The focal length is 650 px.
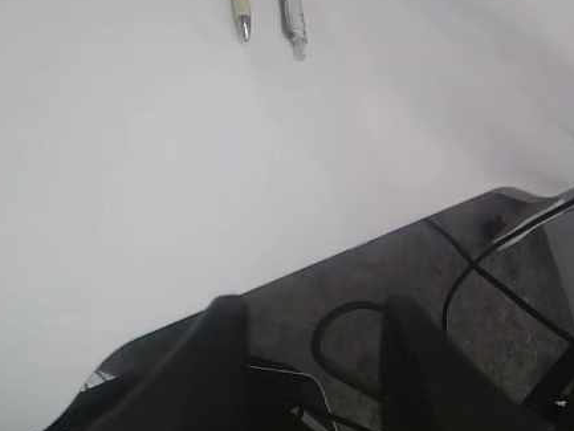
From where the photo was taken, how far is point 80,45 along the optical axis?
372 mm

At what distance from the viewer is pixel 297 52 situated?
43.7 cm

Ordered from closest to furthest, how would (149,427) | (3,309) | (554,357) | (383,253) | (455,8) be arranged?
(149,427) < (3,309) < (455,8) < (383,253) < (554,357)

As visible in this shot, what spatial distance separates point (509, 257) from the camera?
4.752 feet

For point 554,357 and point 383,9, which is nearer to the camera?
point 383,9

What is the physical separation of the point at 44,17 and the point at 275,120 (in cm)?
14.8

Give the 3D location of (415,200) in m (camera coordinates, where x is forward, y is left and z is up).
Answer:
(0.460, -0.091, 0.010)

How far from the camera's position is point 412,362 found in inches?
3.66

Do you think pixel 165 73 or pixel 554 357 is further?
pixel 554 357

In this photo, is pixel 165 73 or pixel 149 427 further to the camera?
pixel 165 73

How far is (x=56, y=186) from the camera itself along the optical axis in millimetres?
349

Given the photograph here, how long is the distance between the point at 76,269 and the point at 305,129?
0.170 m

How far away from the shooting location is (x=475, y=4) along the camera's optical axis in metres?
0.536

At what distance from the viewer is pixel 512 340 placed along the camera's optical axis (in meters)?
1.400

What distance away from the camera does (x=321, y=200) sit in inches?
16.68

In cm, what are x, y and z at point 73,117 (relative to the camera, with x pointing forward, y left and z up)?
(36.2, 11.8, 5.4)

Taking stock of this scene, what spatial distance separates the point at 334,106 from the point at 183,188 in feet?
0.418

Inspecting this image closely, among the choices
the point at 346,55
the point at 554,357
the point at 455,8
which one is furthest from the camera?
the point at 554,357

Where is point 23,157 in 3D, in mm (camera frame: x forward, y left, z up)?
(345, 138, 31)

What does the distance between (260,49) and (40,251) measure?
189 mm

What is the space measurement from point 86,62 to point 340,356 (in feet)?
3.043

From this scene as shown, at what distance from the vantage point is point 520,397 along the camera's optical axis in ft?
4.516

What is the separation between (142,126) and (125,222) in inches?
2.26
